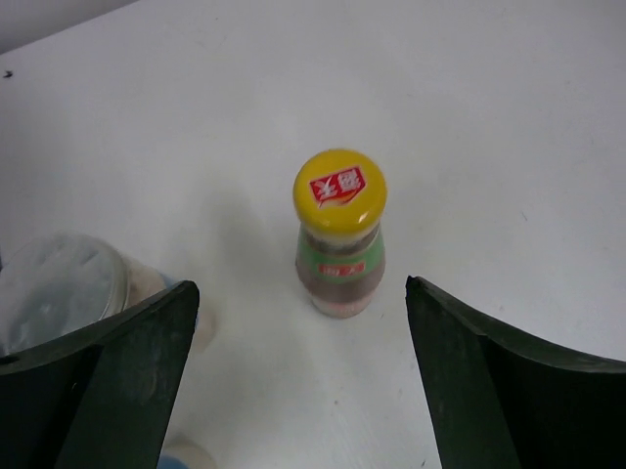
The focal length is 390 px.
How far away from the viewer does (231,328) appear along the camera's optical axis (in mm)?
306

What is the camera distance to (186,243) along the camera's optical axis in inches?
12.98

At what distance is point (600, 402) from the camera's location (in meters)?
0.05

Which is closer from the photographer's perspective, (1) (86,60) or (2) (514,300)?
(2) (514,300)

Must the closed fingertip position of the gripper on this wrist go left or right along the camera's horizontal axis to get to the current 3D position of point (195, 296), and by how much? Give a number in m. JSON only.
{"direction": "left", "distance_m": 0.041}

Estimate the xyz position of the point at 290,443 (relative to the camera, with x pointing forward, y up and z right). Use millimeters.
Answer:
(278, -149, -18)

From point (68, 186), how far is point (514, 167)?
402 millimetres

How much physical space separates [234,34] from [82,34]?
6.55 inches

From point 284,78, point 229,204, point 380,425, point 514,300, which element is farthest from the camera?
point 284,78

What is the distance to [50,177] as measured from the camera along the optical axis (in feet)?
1.17

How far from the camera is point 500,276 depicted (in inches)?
12.03

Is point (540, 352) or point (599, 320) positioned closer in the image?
point (540, 352)

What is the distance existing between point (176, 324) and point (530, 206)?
30.3 cm

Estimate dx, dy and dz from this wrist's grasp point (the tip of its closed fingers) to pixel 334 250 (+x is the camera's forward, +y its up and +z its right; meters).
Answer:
(0.003, 0.014, 0.013)

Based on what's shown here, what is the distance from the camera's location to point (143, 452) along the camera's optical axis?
0.10m

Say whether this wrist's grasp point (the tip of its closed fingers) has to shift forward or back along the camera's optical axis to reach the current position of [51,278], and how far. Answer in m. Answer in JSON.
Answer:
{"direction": "forward", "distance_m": 0.022}

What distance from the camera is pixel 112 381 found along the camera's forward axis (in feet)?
0.29

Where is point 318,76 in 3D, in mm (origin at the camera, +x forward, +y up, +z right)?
(375, 156, 3)

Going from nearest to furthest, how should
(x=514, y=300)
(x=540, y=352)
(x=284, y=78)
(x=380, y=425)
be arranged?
1. (x=540, y=352)
2. (x=380, y=425)
3. (x=514, y=300)
4. (x=284, y=78)

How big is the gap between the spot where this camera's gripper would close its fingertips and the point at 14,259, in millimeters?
137

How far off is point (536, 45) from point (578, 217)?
17.9cm

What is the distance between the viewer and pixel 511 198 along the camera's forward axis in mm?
325

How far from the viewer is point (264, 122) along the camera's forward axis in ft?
1.19

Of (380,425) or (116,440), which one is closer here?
(116,440)

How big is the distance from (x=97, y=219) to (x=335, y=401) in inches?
10.10

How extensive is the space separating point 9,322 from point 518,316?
0.32 m

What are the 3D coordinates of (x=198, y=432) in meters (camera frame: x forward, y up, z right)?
(0.284, -0.144, -0.086)
